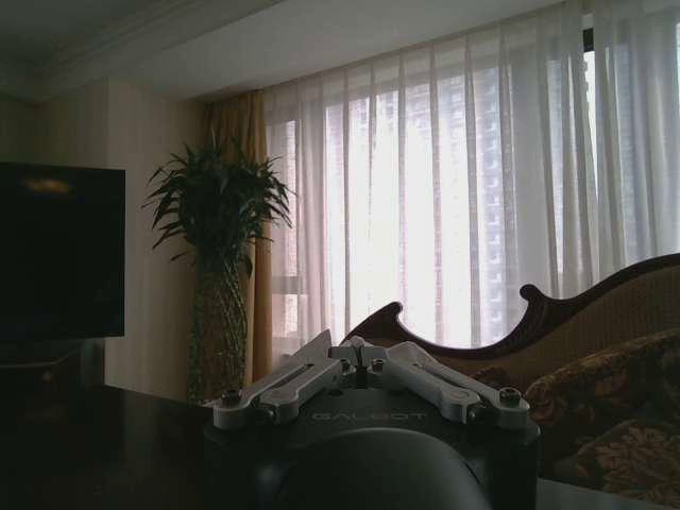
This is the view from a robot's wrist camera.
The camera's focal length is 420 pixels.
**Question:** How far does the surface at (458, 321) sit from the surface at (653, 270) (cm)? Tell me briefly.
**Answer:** distance from the surface at (653, 270) to the surface at (458, 321) is roughly 101 cm

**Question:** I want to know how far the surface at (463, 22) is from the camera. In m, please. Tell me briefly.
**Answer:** In this image, the depth of the surface at (463, 22) is roughly 2.04 m.

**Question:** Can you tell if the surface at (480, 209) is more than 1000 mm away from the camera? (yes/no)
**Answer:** yes

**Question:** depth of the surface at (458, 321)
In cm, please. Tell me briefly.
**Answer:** In camera coordinates, the surface at (458, 321) has a depth of 223 cm.

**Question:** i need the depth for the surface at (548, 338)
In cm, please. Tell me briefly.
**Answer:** In camera coordinates, the surface at (548, 338) has a depth of 149 cm.

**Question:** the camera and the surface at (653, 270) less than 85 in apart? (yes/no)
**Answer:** yes

